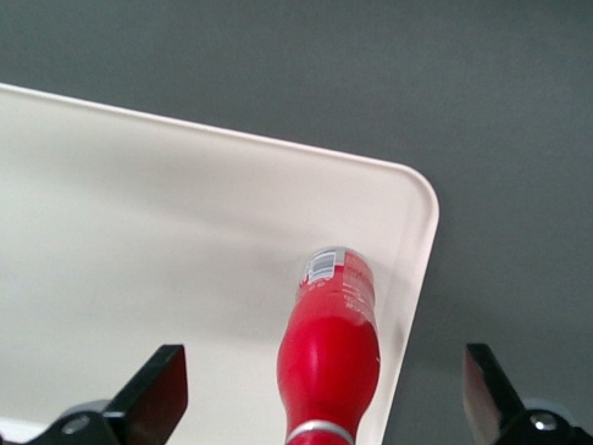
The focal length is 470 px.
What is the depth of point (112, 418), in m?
0.105
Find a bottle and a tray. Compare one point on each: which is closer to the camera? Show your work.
Bottle: at (328, 349), depth ≈ 17.9 cm
Tray: at (117, 232), depth ≈ 31.5 cm
Comparison: 17.9 < 31.5
Answer: bottle
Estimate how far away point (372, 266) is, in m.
0.324
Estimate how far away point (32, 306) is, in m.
0.325
